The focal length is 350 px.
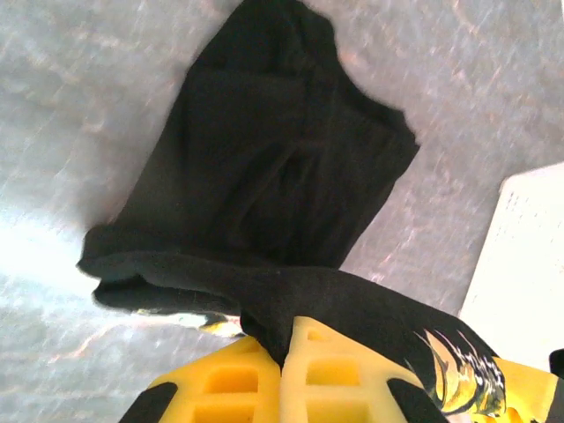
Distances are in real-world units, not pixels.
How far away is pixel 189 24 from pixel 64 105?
0.301 feet

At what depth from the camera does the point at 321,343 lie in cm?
7.9

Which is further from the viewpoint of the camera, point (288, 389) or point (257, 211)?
point (257, 211)

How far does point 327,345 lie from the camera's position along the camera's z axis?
7.7 cm

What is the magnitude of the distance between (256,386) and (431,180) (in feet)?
1.279

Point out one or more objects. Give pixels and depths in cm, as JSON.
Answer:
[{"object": "shirt", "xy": [273, 176], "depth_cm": 28.4}]

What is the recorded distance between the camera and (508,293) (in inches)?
24.35

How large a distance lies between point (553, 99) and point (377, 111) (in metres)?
0.317

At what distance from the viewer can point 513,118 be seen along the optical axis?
1.423 feet

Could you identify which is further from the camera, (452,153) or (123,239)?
(452,153)

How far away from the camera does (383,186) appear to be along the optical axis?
36.6cm

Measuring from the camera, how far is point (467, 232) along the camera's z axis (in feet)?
1.626

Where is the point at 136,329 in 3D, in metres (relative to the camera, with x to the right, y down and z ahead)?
(-0.123, 0.101, 0.299)

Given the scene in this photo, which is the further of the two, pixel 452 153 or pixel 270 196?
pixel 452 153

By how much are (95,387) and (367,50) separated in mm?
376

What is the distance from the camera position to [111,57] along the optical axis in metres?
0.208

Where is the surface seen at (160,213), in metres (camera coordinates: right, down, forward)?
(-0.087, 0.001, 0.258)

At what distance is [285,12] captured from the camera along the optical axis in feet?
0.797
